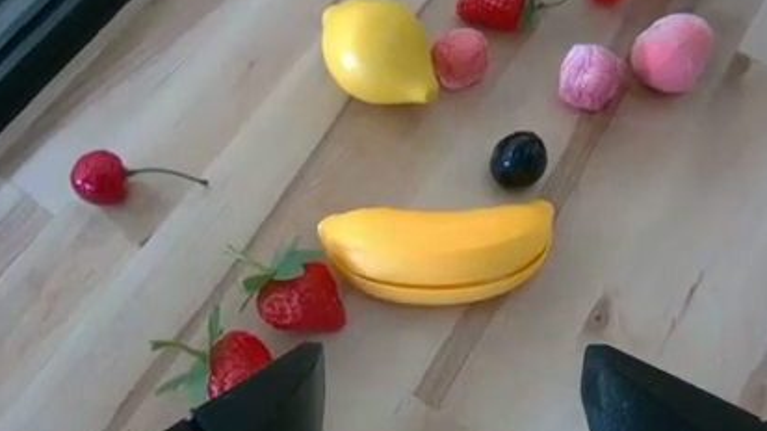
Splitting the picture with one vertical line so the dark berry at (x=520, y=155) and the lemon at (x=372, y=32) land on different sides, which side gets the lemon: left or right?
left

If a spotlight sweeping sideways lit the dark berry first and then the lemon, which way was it moving, left or right?
left

